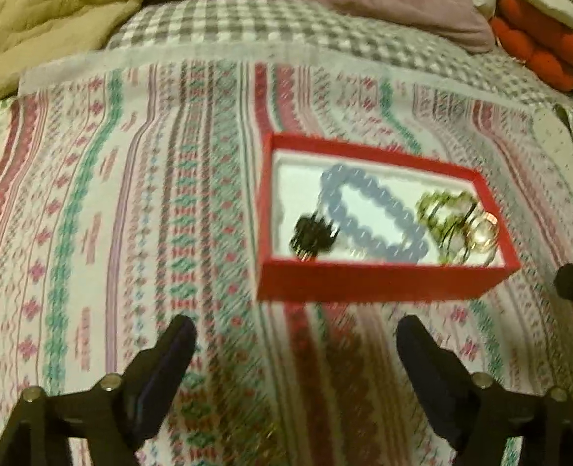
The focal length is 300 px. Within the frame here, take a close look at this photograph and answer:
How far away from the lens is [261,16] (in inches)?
13.25

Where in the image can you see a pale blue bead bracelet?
[368,222]

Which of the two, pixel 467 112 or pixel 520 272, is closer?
pixel 520 272

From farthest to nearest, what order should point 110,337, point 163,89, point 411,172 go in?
1. point 163,89
2. point 411,172
3. point 110,337

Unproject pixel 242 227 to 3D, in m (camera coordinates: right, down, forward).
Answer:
(-0.031, -0.004, 0.212)

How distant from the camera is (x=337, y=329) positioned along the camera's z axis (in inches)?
7.14

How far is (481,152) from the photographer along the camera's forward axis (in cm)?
30.8

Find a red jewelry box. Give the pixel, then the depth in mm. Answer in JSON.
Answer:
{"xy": [381, 281], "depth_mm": 162}

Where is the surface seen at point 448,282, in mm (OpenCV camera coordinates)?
(102, 31, 170)

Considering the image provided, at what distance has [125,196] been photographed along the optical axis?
0.203m

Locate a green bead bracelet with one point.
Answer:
(442, 210)

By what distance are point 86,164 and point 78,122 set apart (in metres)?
0.097

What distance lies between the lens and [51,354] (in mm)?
138

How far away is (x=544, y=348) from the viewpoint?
0.605 feet

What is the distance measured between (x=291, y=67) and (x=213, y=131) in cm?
12.4

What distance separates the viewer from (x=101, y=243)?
18.1 centimetres

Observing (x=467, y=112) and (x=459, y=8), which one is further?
(x=459, y=8)

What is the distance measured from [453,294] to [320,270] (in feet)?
0.381

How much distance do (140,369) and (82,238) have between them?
151mm

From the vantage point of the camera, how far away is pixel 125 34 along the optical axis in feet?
0.948
